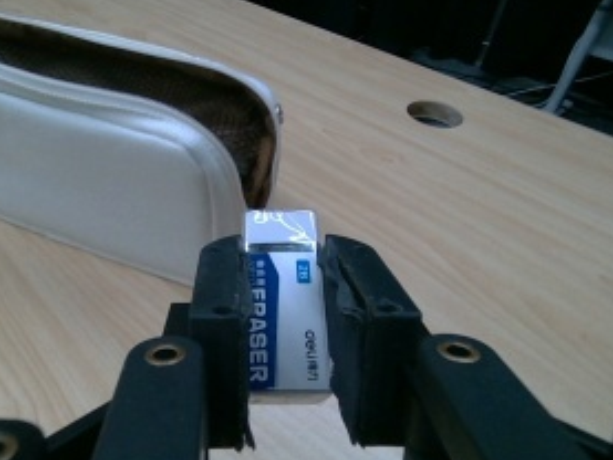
How far away does the surface at (490, 14) sit from the point where this was shot?
211.6 cm
From the camera's viewpoint, is the surface at (408, 45) closer in than the eraser at (282, 301)?
no
please estimate depth for the surface at (317, 430)
21.3 cm
Which is further off, the surface at (291, 171) or the surface at (271, 244)?
the surface at (291, 171)
camera to the surface at (348, 178) distance pls
35.9 cm
Using depth, how far is the eraser at (282, 301) from the surface at (490, 14)?
234.7 cm
Give the depth of the surface at (534, 213) relative to the camera.
35.5 cm
